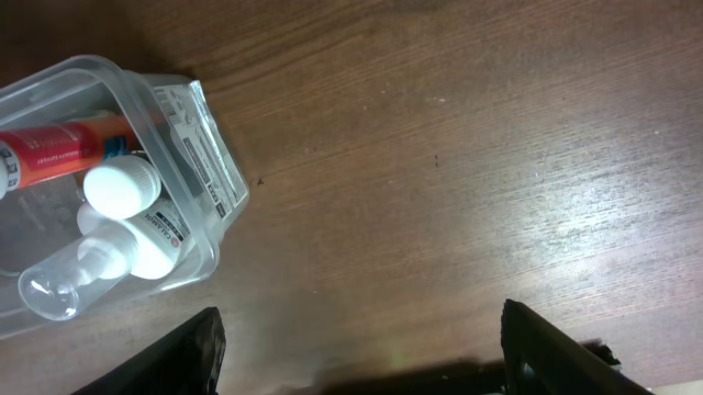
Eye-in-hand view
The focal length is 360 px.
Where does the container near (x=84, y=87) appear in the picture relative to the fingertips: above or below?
Above

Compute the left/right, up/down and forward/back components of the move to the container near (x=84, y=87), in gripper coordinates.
Left 14.4cm, up 4.5cm and forward 12.6cm

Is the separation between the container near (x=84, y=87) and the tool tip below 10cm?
No

